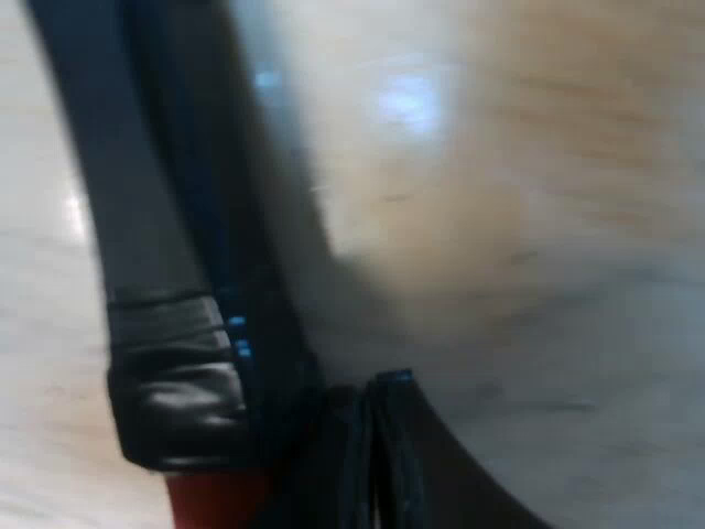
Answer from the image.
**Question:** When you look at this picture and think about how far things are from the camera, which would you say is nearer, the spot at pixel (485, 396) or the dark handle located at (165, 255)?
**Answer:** Looks like the dark handle located at (165, 255).

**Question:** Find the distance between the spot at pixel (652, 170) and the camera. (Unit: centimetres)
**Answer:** Looks like 10.1 centimetres.

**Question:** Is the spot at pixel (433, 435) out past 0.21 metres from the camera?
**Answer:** no

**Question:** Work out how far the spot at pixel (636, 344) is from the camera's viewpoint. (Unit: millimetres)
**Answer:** About 109 millimetres.

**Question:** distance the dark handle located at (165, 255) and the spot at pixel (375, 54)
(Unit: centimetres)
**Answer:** They're about 4.4 centimetres apart.

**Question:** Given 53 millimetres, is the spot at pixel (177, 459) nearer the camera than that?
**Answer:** no

